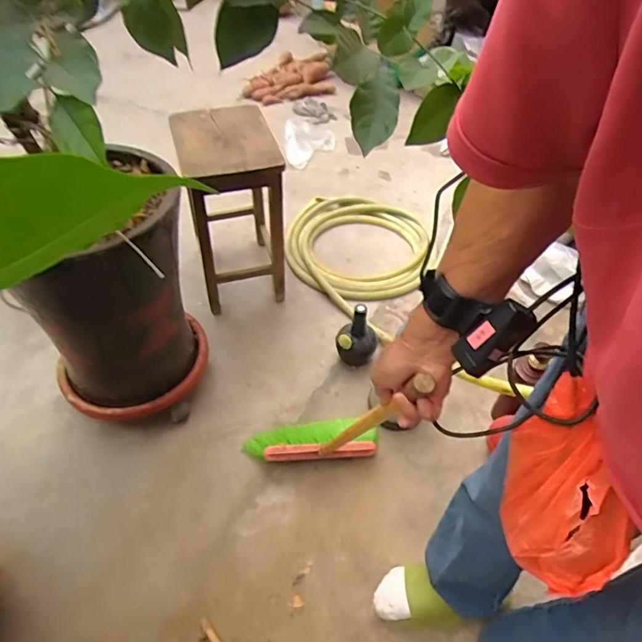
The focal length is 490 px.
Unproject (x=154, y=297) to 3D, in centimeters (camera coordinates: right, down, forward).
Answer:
(-32.6, -4.5, 96.6)

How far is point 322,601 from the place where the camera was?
0.912 metres

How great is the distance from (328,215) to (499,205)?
4.439 feet

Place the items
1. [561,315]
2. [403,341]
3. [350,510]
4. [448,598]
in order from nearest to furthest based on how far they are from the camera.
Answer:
[403,341]
[448,598]
[350,510]
[561,315]

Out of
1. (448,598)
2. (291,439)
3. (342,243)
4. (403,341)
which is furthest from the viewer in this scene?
(342,243)

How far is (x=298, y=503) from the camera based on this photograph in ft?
3.365

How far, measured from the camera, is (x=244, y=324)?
55.35 inches

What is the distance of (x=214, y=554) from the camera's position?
0.961m

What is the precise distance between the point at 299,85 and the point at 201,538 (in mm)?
2125

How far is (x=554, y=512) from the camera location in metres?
0.412

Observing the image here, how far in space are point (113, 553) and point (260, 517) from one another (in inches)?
11.41

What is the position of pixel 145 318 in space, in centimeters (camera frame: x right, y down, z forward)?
(-35.9, -0.4, 100.6)

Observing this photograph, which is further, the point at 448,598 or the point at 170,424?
the point at 170,424

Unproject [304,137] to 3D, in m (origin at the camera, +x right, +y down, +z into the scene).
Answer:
(-0.068, -0.761, 2.046)

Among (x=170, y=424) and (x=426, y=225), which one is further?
(x=426, y=225)

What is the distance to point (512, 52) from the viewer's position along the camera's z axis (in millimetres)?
218

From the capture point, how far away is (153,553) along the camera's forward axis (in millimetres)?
966

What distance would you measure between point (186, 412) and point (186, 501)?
221mm

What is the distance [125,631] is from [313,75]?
2390mm

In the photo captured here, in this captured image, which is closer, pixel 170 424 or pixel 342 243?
pixel 170 424

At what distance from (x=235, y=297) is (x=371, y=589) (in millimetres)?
854

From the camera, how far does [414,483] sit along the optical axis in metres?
1.064

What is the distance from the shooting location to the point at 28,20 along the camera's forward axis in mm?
335
